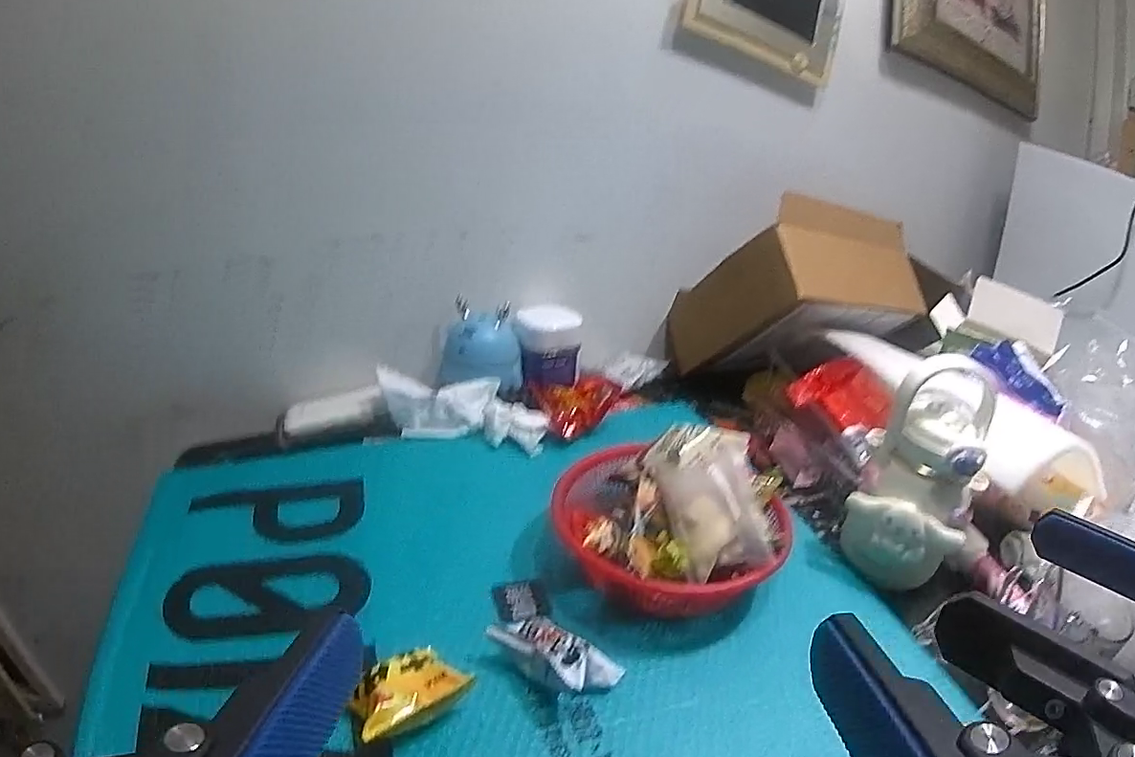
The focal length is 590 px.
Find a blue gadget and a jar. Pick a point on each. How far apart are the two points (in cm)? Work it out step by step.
Blue gadget: pixel (475, 353), depth ≈ 59.4 cm
Jar: pixel (549, 343), depth ≈ 62.6 cm
Gap in the image plane ≈ 7.7 cm
Depth gap = 62.6 - 59.4 = 3.2 cm
Distance = √(gap in the image plane² + depth gap²) = √(7.7² + 3.2²) = 8.3 cm
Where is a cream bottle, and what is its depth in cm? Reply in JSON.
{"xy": [904, 517], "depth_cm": 38.8}
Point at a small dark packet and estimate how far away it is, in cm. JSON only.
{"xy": [519, 597], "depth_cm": 41.7}
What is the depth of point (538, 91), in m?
0.538
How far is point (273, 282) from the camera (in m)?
0.534
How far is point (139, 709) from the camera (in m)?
0.278
